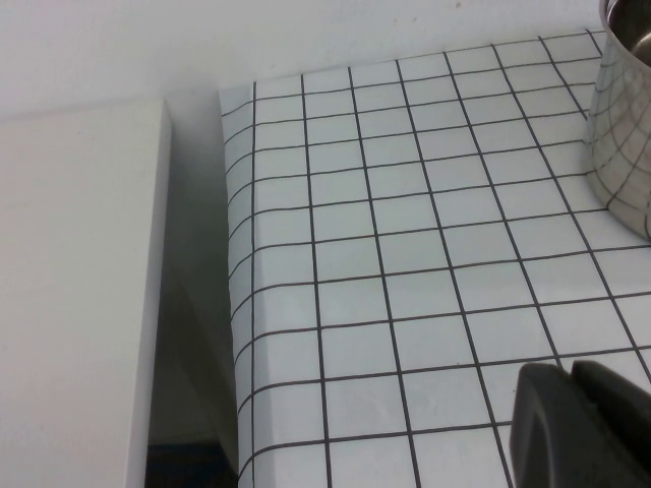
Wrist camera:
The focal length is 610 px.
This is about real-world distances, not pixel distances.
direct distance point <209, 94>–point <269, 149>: 12.4 cm
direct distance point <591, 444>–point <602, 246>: 38.7 cm
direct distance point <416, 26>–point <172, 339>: 50.2 cm
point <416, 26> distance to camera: 59.8 cm
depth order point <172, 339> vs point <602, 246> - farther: point <172, 339>
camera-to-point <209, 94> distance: 62.4 cm
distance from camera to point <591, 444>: 8.1 cm
